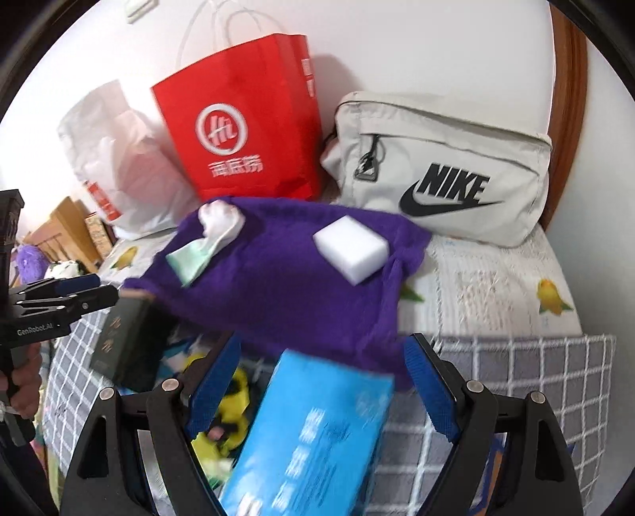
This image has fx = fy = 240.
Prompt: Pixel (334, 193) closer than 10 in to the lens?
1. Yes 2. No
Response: 2.

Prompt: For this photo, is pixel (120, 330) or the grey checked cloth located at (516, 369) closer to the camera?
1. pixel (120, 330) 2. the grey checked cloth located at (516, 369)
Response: 2.

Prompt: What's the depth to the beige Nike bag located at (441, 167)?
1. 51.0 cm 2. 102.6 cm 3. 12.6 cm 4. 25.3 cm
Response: 4.

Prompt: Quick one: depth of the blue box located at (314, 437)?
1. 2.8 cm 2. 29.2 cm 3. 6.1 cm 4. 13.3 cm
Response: 4.

